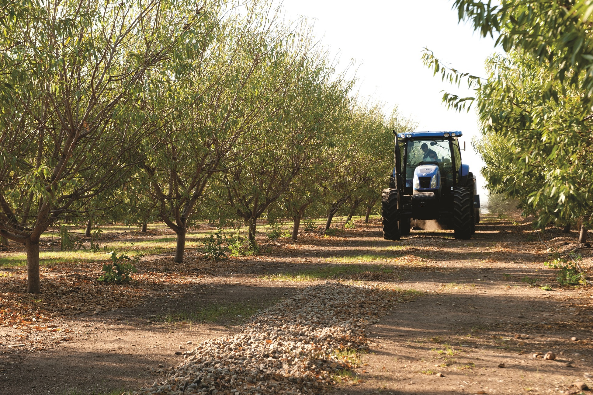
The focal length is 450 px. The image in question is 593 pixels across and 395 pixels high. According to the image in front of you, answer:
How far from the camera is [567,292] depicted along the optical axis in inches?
335

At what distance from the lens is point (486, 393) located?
4176 millimetres

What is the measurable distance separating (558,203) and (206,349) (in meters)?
4.37

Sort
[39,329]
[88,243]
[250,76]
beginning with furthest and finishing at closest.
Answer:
[88,243]
[250,76]
[39,329]

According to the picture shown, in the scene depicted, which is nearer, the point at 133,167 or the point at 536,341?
the point at 536,341

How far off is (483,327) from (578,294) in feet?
10.3

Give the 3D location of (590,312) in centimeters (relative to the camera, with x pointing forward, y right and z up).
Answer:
(692, 449, -175)

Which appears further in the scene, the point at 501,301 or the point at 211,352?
the point at 501,301

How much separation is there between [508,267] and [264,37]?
876cm

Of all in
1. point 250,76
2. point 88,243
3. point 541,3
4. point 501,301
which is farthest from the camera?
point 88,243

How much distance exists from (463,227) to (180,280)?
34.9ft

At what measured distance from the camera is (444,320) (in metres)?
6.89

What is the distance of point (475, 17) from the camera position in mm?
3611

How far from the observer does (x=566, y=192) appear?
451cm

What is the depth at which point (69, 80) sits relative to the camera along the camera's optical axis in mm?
7590

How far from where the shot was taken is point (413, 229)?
1956 cm

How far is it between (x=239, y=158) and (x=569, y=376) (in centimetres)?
969

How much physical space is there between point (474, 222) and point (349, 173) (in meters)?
6.32

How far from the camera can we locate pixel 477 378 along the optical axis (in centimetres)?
456

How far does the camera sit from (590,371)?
14.9ft

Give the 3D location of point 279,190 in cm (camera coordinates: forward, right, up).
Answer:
(1575, -58, 24)

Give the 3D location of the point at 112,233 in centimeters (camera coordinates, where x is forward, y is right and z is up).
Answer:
(2447, -993, -195)
